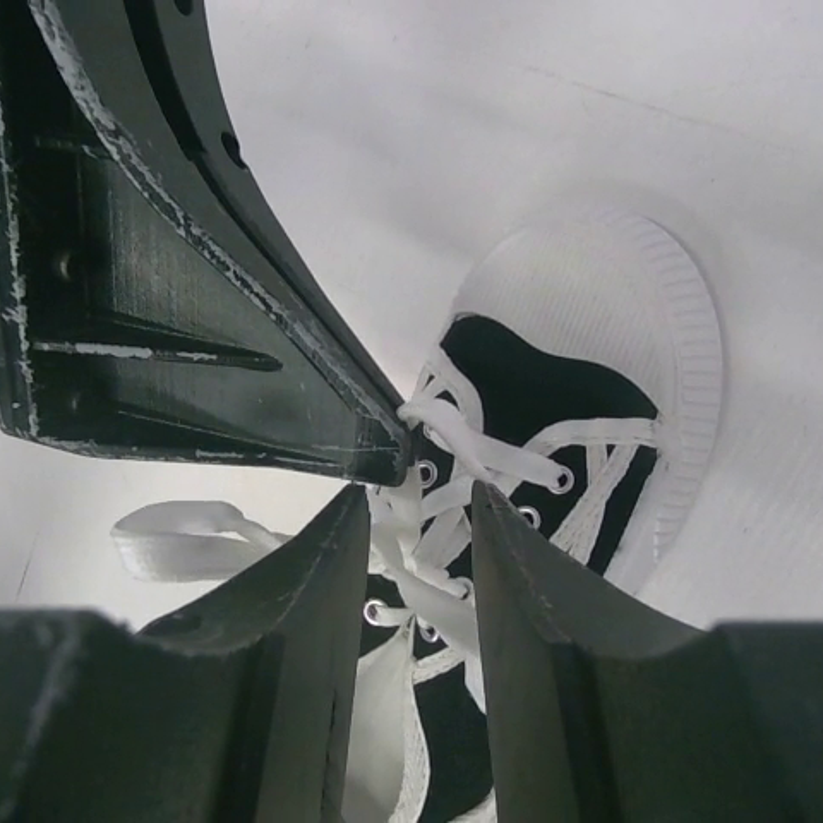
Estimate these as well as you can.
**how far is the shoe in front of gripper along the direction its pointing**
It's 2.2 inches.

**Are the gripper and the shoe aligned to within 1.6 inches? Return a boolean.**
False

